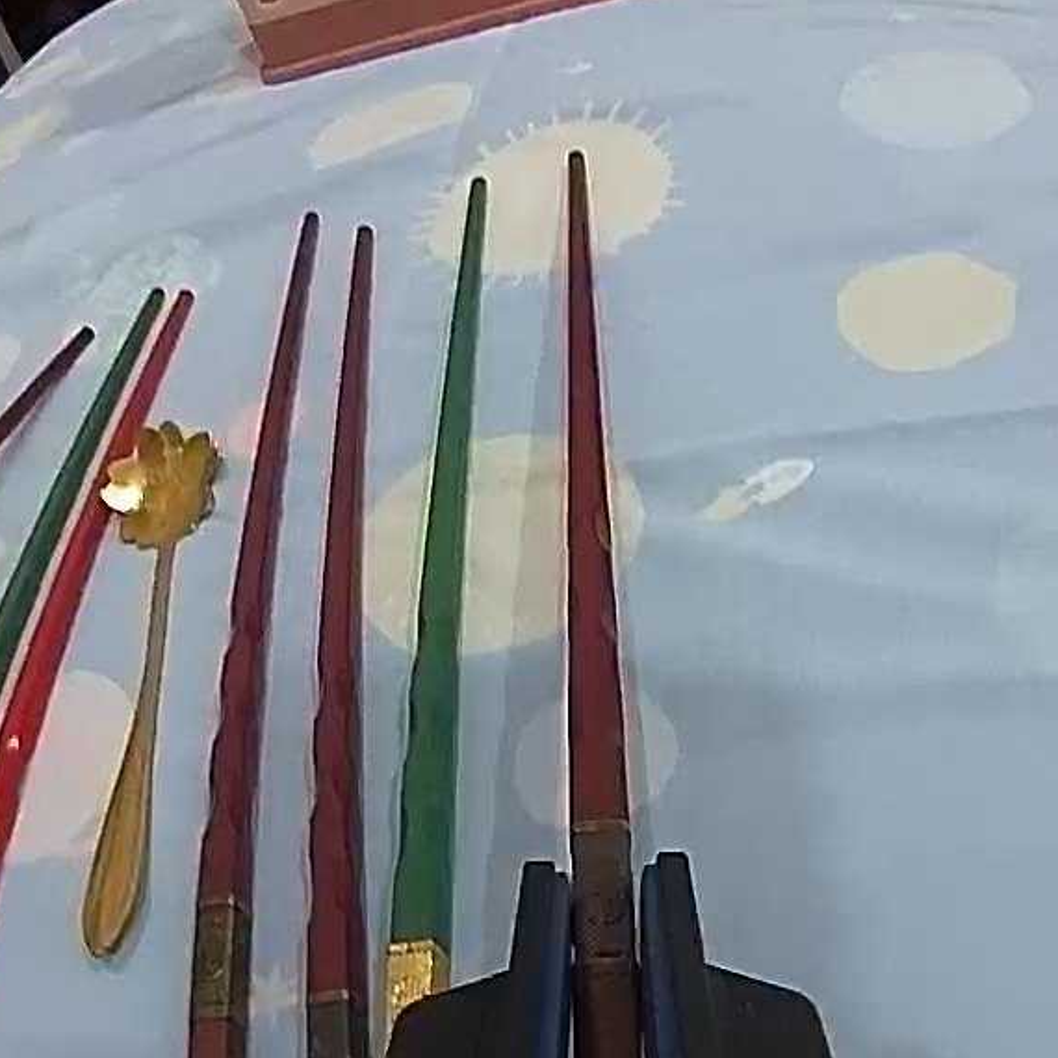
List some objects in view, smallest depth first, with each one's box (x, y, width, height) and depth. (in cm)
1. green chopstick: [379, 176, 107, 865]; 16.1 cm
2. gold spoon: [82, 423, 139, 535]; 22.6 cm

